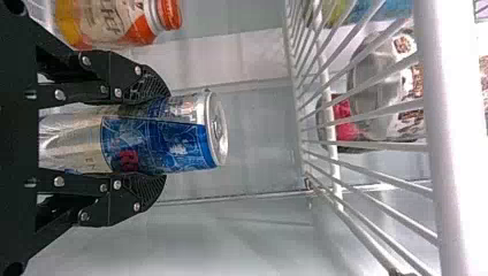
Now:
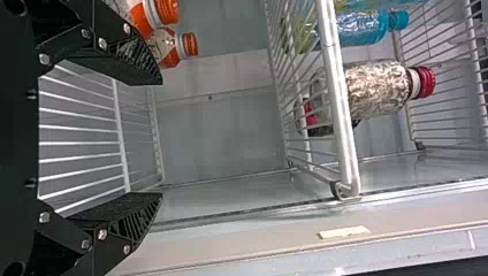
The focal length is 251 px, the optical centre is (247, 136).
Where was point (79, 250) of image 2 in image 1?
on the gripper
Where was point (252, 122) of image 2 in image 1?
[259, 125]
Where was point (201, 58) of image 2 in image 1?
[195, 38]
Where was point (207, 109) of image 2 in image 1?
hidden
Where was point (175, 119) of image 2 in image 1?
hidden
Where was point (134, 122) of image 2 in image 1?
hidden
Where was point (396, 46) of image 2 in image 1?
hidden
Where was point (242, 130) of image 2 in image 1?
[245, 135]
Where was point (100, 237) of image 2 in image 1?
on the gripper
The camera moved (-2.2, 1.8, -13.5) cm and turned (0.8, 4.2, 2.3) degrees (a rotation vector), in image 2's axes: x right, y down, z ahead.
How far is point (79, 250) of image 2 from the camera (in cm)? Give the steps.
Same point in image 1: it moves with the camera, so can't triangulate
Depth ≈ 9.7 cm
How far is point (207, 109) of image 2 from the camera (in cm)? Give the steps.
Same point in image 1: hidden, so can't triangulate
Depth ≈ 56.4 cm
